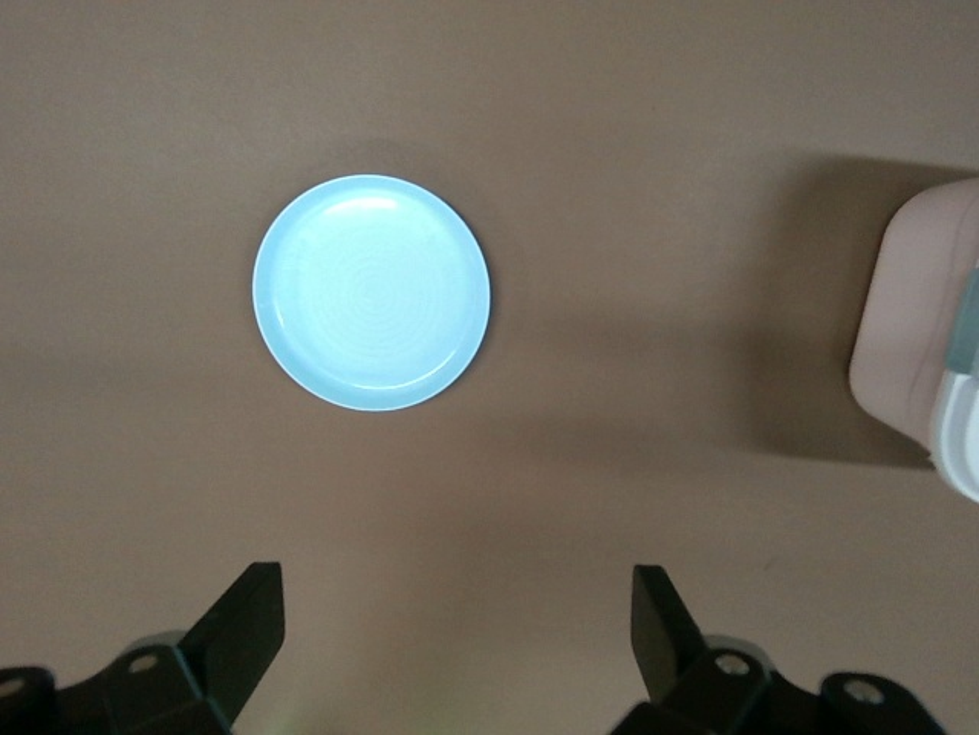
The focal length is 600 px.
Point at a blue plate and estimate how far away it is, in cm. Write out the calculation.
Location: (372, 290)
Endpoints: (253, 293), (490, 293)
Apparent size = 490 - 253 = 237 px
Actual size: about 18.5 cm
Distance from the camera = focal length * actual size / apparent size = 600 * 18.5 / 237 = 46.8 cm
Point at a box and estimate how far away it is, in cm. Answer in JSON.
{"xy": [918, 351], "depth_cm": 41.3}
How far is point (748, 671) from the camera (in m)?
0.103
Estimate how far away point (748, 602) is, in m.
0.564
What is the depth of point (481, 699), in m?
0.577
